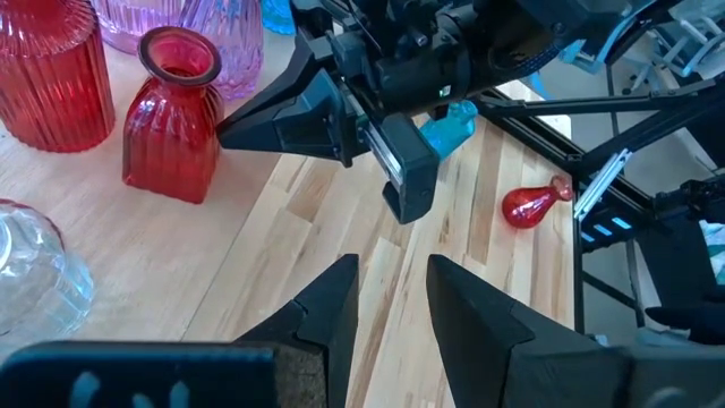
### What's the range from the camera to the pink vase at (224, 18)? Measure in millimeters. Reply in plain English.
Looks like 256 millimeters.

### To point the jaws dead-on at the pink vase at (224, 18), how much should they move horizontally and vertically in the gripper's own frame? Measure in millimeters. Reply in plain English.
Move 109 millimeters left and 92 millimeters up.

